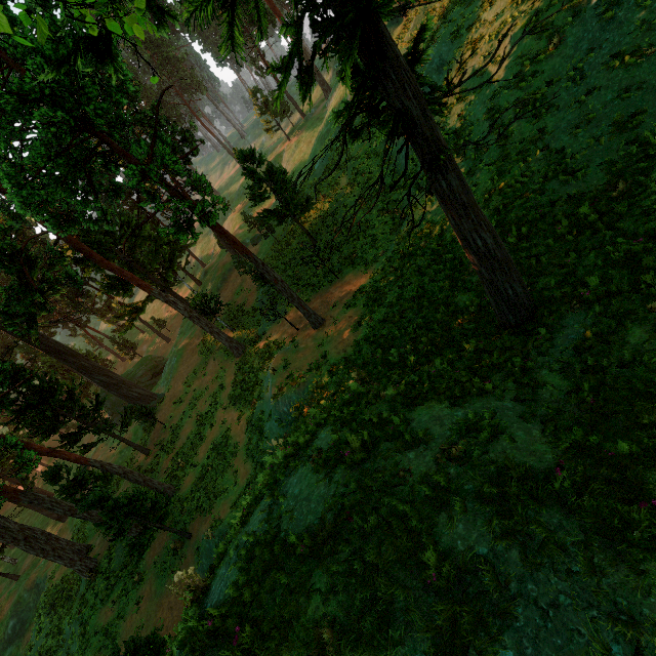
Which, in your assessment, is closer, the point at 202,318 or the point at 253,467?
the point at 253,467

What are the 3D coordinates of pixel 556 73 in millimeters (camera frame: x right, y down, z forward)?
(8322, -9294, 11969)

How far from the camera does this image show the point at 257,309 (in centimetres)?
3159

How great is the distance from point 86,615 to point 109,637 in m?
3.02

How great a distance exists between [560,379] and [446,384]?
2.28 metres

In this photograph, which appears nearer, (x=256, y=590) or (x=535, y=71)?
(x=256, y=590)

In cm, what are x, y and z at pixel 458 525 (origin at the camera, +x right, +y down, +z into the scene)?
(175, 265, 440)

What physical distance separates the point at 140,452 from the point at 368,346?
24.5 m

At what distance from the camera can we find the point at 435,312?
1253cm

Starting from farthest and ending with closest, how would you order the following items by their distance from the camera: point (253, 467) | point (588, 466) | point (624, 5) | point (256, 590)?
point (253, 467)
point (624, 5)
point (256, 590)
point (588, 466)

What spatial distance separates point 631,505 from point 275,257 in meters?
32.3

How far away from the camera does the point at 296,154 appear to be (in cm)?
4719

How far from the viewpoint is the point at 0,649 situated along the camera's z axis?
25.8 m

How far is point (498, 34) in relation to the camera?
48.9ft

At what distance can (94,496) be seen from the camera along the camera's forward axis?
15.9 m

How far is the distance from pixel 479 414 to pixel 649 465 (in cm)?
244

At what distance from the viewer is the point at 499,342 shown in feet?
29.6

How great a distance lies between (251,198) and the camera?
79.6ft

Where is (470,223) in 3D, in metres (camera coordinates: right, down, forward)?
(3.36, -2.45, 7.72)

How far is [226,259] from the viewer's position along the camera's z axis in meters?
46.0

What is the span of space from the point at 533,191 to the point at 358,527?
39.1ft

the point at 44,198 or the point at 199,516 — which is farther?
the point at 199,516

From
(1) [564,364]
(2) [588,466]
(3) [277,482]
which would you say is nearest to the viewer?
(2) [588,466]
